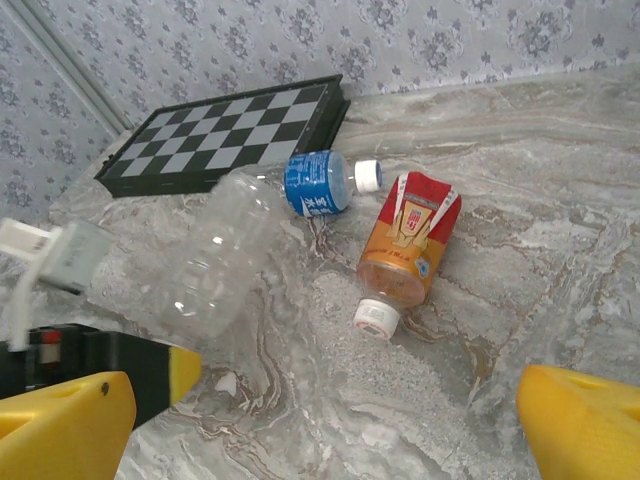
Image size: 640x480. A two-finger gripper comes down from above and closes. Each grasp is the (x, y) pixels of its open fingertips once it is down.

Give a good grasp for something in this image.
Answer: [[370, 228], [457, 257]]

